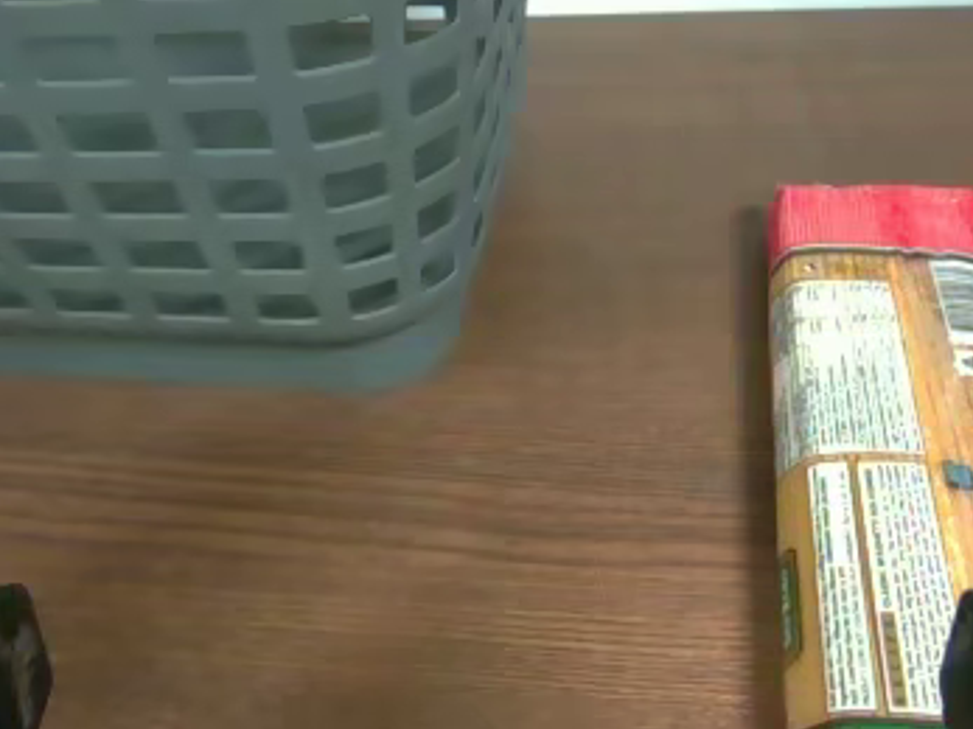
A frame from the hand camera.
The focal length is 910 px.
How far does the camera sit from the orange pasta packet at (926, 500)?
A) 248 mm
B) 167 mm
A) 248 mm
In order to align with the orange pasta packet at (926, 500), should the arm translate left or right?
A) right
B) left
A) right
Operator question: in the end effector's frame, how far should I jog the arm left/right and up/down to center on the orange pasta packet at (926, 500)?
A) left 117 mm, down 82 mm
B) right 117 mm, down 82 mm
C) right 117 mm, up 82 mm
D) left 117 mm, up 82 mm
B) right 117 mm, down 82 mm
